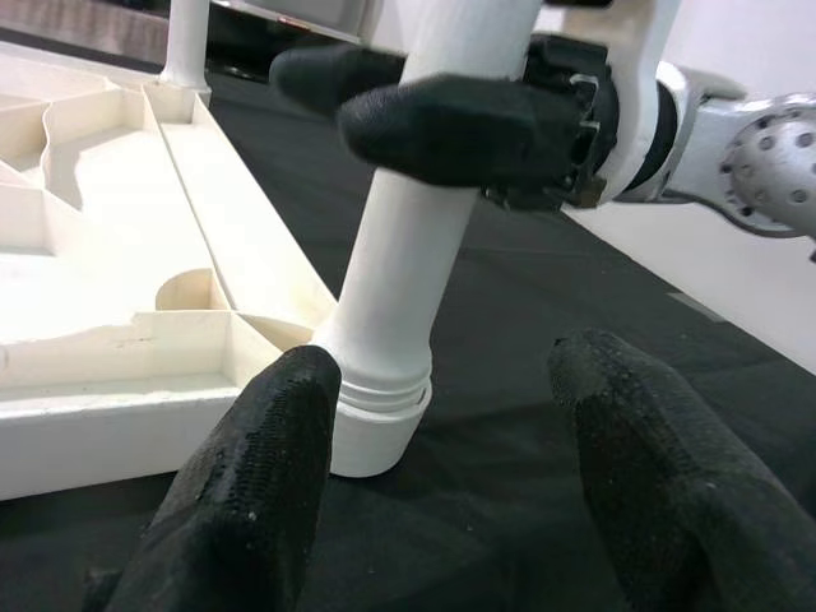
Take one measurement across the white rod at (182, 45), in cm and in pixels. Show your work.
Physical size: about 3.8 cm
Edge pixels: (167, 45), (205, 45)
Size in pixels = 205 - 167 = 38 px
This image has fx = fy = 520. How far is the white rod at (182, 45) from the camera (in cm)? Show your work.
Distance from the camera = focal length * physical size / size in pixels = 520 * 3.8 / 38 = 52.0 cm
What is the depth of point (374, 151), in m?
0.130
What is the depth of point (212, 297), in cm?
23.6
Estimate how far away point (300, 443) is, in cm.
7.5
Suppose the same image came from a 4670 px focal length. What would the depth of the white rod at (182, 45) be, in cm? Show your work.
Distance from the camera = focal length * physical size / size in pixels = 4670 * 3.8 / 38 = 467.0 cm
